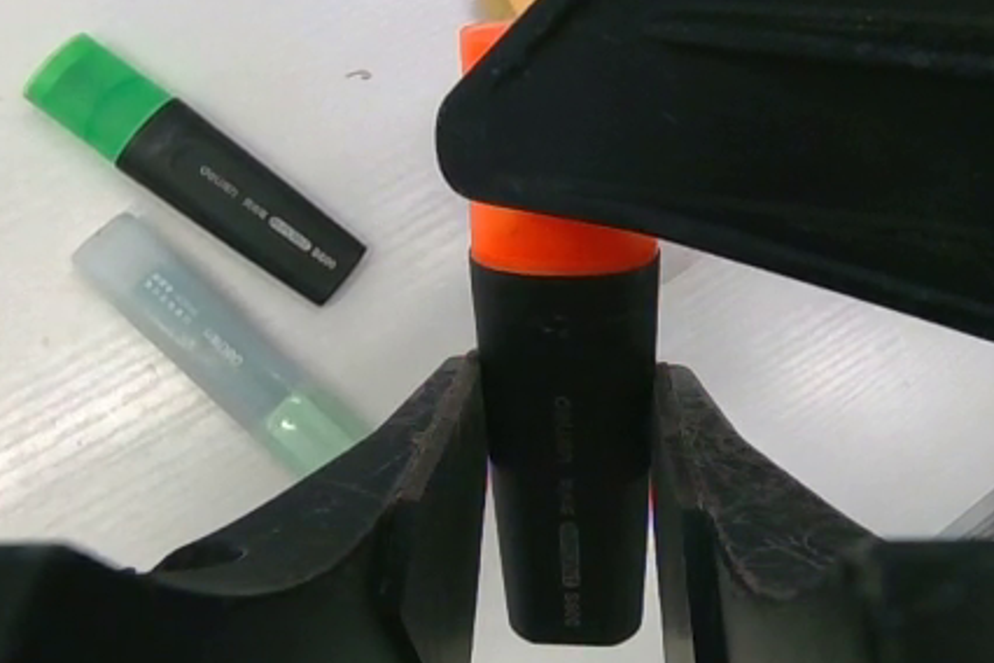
The real width of the green cap at (85, 89) is roughly 3.2 centimetres.
Looking through the camera, the green cap at (85, 89) is about 26.2 centimetres away.
